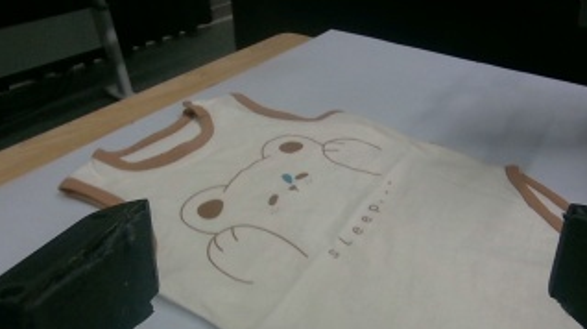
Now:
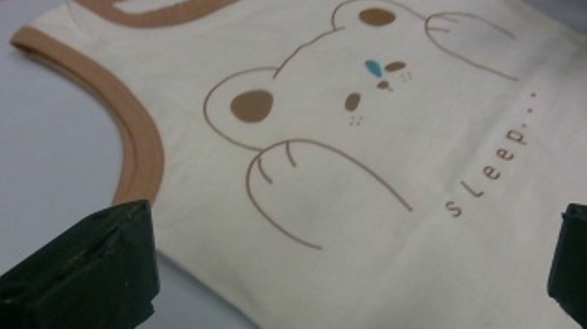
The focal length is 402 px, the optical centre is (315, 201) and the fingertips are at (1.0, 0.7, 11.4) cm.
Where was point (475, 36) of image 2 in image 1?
[354, 151]
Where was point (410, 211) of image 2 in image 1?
[306, 257]
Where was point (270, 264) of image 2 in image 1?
[222, 293]
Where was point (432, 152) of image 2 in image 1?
[322, 223]
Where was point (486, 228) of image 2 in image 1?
[353, 261]
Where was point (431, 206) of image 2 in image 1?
[319, 253]
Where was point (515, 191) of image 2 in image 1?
[371, 239]
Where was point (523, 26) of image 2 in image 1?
[386, 142]
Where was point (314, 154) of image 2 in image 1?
[249, 232]
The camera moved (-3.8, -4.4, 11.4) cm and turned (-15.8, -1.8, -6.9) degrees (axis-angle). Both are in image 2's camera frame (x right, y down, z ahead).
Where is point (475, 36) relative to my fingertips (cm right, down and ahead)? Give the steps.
In image 1: (354, 151)
Lens distortion: small
Corrected for the turn = (354, 151) rotated by (15.8, 1.8, 6.9) degrees = (384, 38)
Shift in x = 384 - 475 = -91 px
Pixels from centre = 384 - 315 = 69 px
Depth = (focal length * move right - pixels from centre * move ahead) / shift = (402 * (-3.8) - 69 * 11.4) / (-91) = (-1527.6 - 786.6) / (-91) = -2314.2 / (-91) = 25.4 cm
Right of the camera = (x - centre x) * depth / focal length = (475 - 315) * 25.4 / 402 = 10.1 cm
Down from the camera = (y - centre y) * depth / focal length = (36 - 201) * 25.4 / 402 = -10.4 cm
From the fingertips = (right, down, depth) - fingertips = (10.1, -10.4, 25.4) - (1.0, 0.7, 11.4) = (9.1, -11.1, 14.0) cm
Would the fingertips close on that exact spot? no
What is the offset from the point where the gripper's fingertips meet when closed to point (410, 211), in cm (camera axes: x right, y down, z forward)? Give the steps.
In image 1: (306, 257)
Lens distortion: small
Corrected for the turn = (306, 257) rotated by (15.8, 1.8, 6.9) degrees = (319, 145)
Shift in x = 319 - 410 = -91 px
Pixels from centre = 319 - 315 = 4 px
Depth = (focal length * move right - pixels from centre * move ahead) / shift = (402 * (-3.8) - 4 * 11.4) / (-91) = (-1527.6 - 45.6) / (-91) = -1573.2 / (-91) = 17.3 cm
Right of the camera = (x - centre x) * depth / focal length = (410 - 315) * 17.3 / 402 = 4.1 cm
Down from the camera = (y - centre y) * depth / focal length = (211 - 201) * 17.3 / 402 = 0.4 cm
From the fingertips = (right, down, depth) - fingertips = (4.1, 0.4, 17.3) - (1.0, 0.7, 11.4) = (3.1, -0.3, 5.9) cm
Would the fingertips close on that exact spot? no
